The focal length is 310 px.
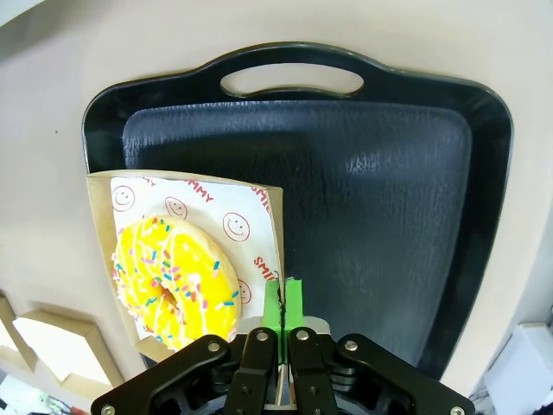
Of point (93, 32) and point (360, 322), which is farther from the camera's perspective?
point (360, 322)

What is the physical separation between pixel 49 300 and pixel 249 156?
1.007ft

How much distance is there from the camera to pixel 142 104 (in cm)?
19.0

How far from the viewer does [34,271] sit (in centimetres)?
28.2

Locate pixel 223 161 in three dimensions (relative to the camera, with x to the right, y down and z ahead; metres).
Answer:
(-0.036, -0.037, 0.208)

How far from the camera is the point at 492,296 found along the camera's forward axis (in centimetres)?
23.4

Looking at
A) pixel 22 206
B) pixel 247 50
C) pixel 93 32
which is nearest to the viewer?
pixel 247 50

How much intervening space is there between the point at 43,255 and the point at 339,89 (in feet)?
1.072

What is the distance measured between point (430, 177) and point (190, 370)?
0.189 metres

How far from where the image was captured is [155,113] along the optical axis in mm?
199

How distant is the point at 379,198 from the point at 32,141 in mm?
302

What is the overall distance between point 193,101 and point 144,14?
0.263ft

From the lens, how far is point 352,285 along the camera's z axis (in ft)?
0.773

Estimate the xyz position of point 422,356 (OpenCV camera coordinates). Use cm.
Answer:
(14.1, 13.8, 26.1)

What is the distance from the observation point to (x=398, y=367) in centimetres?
8.3

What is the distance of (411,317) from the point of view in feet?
0.801

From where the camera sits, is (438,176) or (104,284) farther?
(104,284)

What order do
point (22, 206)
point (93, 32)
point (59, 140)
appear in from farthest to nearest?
point (22, 206) > point (59, 140) > point (93, 32)

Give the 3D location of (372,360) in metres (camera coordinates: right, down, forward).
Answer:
(0.030, 0.045, 0.088)

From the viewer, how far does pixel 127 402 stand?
0.069 m

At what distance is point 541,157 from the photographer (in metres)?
0.182

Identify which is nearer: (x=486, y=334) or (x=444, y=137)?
(x=444, y=137)

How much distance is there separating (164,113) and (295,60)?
100 mm
